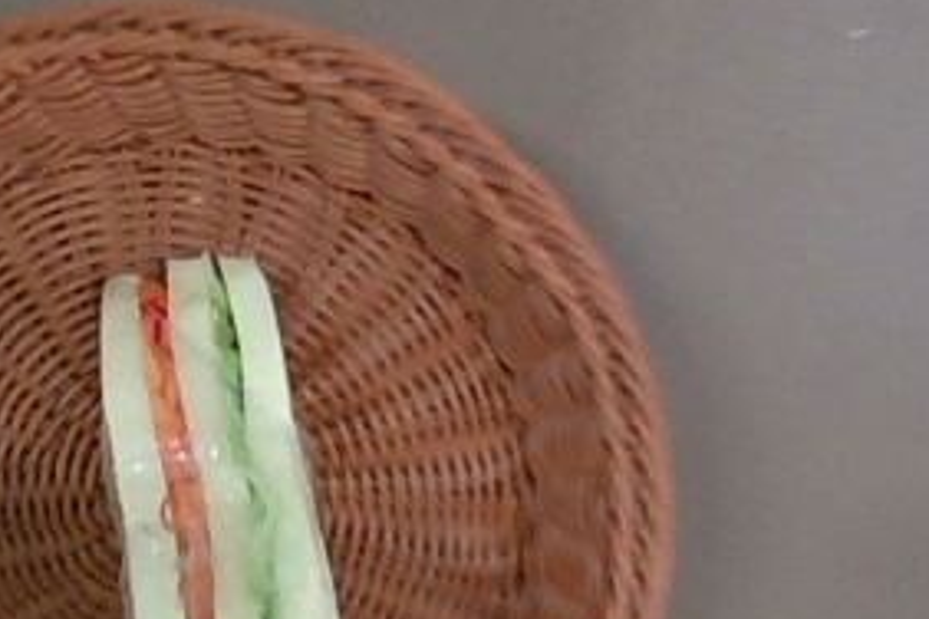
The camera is 40.5 centimetres above the work surface.
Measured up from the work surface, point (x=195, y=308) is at 4.8 centimetres.
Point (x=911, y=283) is 0.0 centimetres above the work surface.
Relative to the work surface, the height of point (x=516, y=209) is 5.1 centimetres.
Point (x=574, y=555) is 3.3 centimetres above the work surface.
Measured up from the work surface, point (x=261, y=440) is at 7.2 centimetres.
